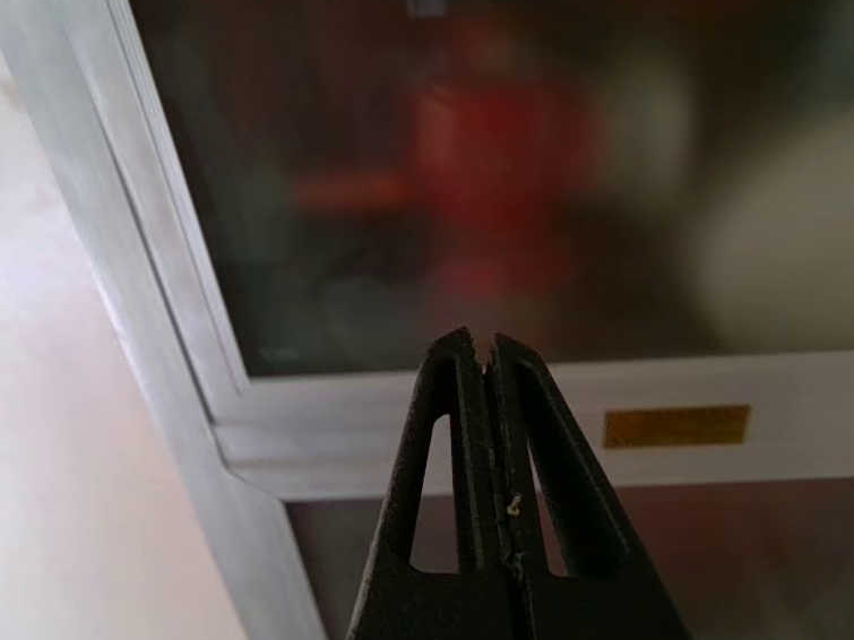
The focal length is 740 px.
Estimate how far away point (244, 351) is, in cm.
46.6
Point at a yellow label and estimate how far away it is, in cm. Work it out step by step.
Pixel: (705, 423)
Edges: (605, 429), (747, 424)
Size in the image = √((747 − 605)² + (429 − 424)²) = 142 px
Real size ≈ 9.1 cm
Distance from the camera = focal length × real size / size in the image = 740 × 9.1 / 142 = 47.4 cm
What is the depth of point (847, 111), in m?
0.361
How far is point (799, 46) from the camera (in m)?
0.344
